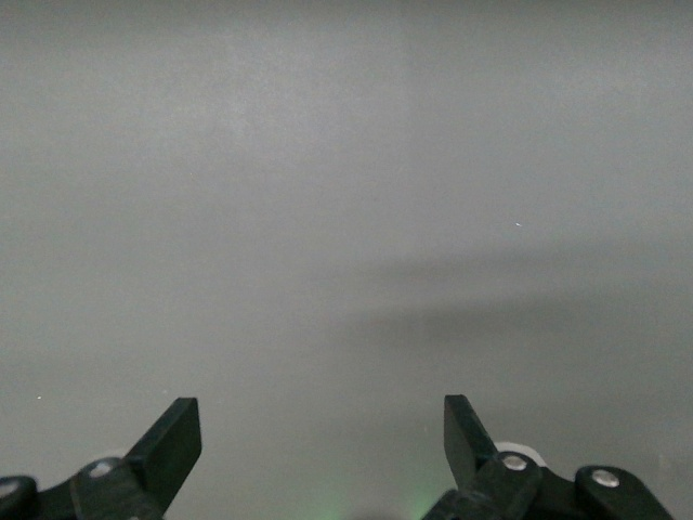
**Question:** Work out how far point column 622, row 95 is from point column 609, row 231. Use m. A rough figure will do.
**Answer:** 0.17 m

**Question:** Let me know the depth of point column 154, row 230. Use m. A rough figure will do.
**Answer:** 0.55 m

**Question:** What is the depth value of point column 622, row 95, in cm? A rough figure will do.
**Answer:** 52 cm

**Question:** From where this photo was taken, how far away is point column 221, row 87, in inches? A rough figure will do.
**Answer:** 20 in

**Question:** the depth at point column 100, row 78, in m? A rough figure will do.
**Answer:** 0.51 m

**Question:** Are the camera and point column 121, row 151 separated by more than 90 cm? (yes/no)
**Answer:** no

